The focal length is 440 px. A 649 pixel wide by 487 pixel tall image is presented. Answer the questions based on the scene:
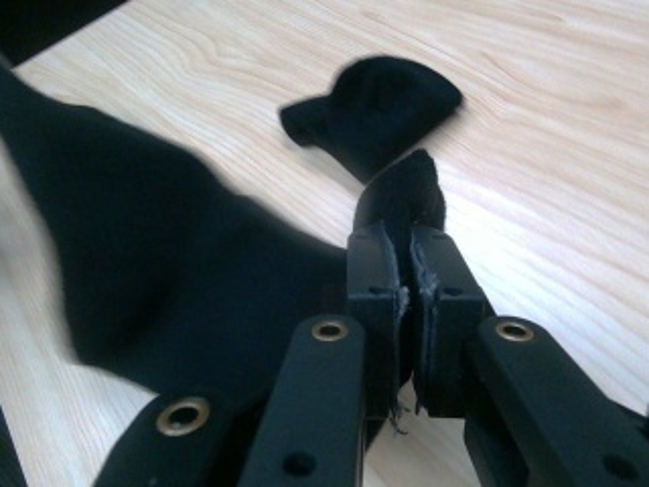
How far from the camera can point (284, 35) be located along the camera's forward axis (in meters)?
0.371

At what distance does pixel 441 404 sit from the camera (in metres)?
0.077

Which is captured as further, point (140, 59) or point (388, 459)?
point (140, 59)

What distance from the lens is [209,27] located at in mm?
412

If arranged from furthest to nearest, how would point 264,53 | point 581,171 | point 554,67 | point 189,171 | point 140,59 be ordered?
point 140,59 → point 264,53 → point 554,67 → point 581,171 → point 189,171

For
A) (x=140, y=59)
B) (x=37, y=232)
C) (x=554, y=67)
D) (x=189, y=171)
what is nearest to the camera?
(x=189, y=171)

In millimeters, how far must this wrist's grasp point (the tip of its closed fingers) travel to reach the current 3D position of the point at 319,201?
149

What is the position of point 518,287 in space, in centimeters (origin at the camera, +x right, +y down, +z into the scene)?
(8.9, 2.0, 19.6)

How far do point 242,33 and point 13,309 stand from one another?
27.7 cm

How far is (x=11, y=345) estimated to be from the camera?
0.254 metres

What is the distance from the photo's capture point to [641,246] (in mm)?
191

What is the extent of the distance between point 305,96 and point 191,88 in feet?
0.340

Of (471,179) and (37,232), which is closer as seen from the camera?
(471,179)

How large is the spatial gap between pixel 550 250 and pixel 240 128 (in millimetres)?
217

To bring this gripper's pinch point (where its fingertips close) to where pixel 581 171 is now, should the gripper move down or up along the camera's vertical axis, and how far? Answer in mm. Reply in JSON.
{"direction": "up", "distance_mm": 44}

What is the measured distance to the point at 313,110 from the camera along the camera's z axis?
0.897ft

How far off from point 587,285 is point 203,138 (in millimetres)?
257

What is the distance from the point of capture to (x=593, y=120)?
9.37 inches

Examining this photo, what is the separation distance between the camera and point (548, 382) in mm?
57

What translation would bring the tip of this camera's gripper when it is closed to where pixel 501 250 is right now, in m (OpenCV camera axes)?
(0.070, -0.003, 0.097)

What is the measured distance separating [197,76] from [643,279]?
342 millimetres

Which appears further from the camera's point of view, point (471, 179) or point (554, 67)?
point (554, 67)

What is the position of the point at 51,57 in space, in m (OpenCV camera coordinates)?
(-0.272, -0.186, 0.457)

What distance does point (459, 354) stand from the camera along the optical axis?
73mm

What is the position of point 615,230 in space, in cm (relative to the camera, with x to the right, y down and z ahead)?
(13.7, -0.6, 19.9)

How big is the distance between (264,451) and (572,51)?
317 mm

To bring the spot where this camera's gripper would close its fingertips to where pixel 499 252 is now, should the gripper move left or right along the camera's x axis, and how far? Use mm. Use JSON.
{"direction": "right", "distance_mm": 69}
